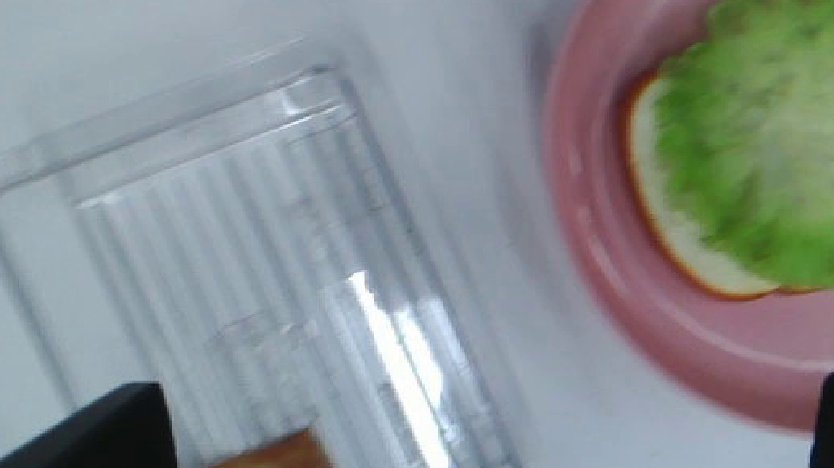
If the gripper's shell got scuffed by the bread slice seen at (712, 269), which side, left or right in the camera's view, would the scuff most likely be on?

Right.

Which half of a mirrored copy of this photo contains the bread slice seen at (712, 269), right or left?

Left.

